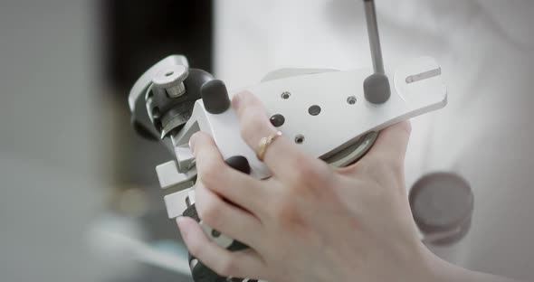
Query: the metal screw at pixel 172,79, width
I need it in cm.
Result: It measures about 2.0 cm.
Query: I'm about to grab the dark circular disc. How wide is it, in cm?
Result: I'd estimate 4.0 cm.
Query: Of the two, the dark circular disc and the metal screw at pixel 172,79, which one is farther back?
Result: It would be the dark circular disc.
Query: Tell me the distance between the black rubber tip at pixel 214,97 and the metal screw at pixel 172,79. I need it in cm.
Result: ~4.7 cm
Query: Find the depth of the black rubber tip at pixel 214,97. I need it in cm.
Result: Roughly 42.5 cm.
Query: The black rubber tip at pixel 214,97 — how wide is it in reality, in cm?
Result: Something like 1.3 cm.
